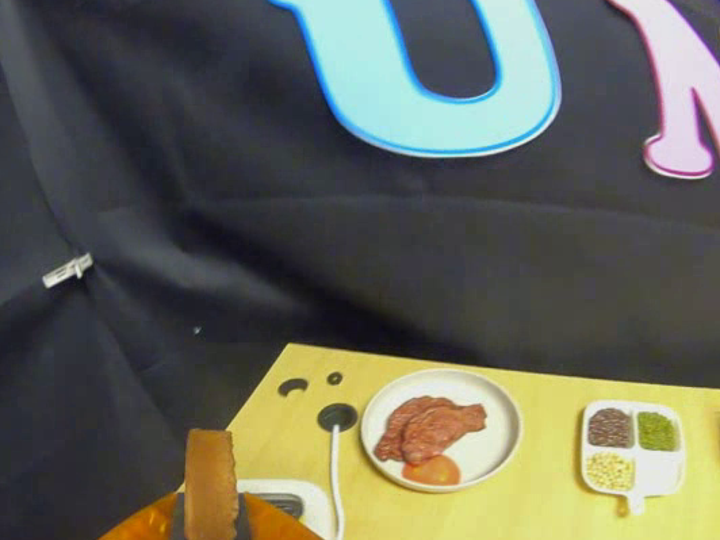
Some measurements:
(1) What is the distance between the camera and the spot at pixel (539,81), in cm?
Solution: 44.6 centimetres.
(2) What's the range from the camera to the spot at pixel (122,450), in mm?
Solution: 766 millimetres.
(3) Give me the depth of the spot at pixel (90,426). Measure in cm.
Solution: 70.7 centimetres.
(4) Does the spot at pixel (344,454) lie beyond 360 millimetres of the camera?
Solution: Yes.
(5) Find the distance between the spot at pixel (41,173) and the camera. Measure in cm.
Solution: 64.7 centimetres.
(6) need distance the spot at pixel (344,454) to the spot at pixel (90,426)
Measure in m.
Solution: 0.554 metres.
